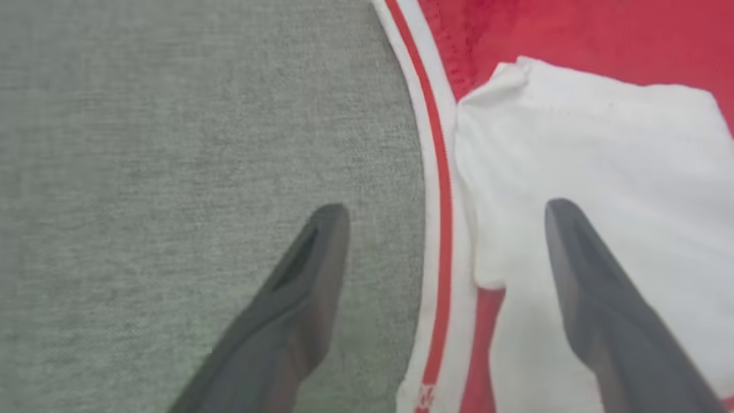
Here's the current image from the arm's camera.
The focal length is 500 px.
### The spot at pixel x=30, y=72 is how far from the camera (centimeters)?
17.7

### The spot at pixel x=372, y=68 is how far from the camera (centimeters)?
17.5

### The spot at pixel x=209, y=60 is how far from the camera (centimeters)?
17.8

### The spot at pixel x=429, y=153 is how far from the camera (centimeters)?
15.7

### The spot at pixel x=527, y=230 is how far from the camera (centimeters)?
13.7

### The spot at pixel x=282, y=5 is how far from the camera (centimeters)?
18.9

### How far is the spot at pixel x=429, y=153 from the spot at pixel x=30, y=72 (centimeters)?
12.9

